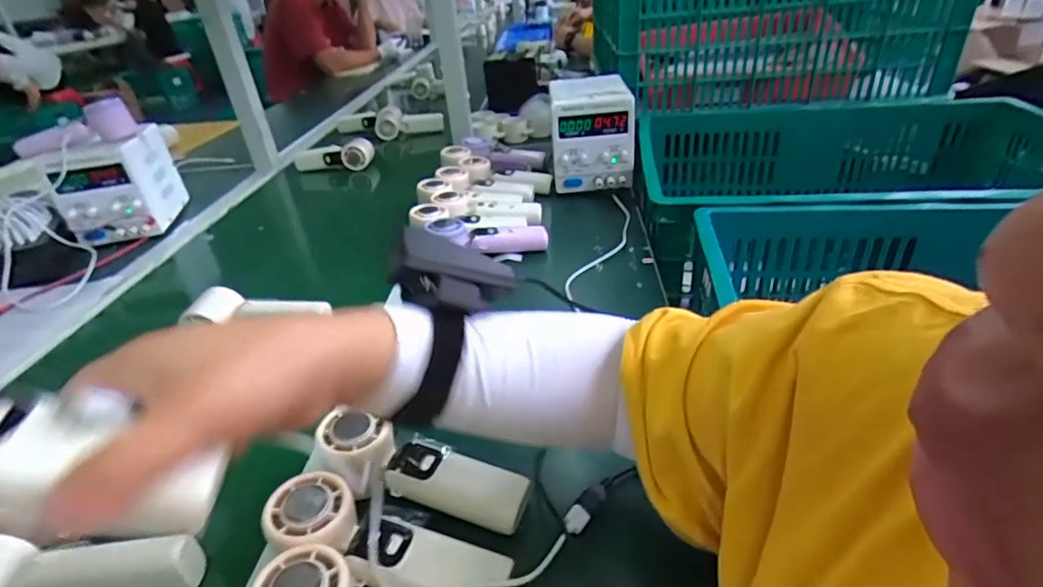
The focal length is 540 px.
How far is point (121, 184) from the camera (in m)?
0.871
